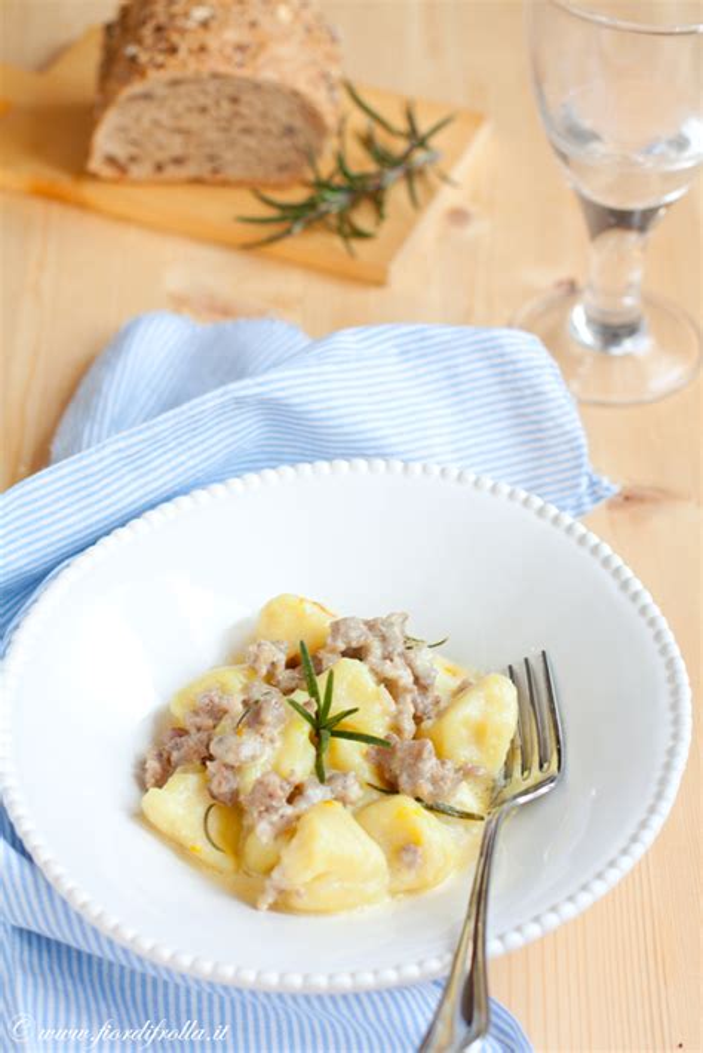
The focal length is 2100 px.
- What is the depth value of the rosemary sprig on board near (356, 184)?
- Approximately 101.1 cm.
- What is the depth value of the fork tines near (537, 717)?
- Approximately 68.9 cm.
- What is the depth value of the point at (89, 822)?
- Approximately 65.3 cm.
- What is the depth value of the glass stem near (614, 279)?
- Approximately 92.5 cm.
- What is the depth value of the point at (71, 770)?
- Approximately 66.8 cm.
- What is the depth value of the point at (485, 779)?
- Approximately 67.4 cm.
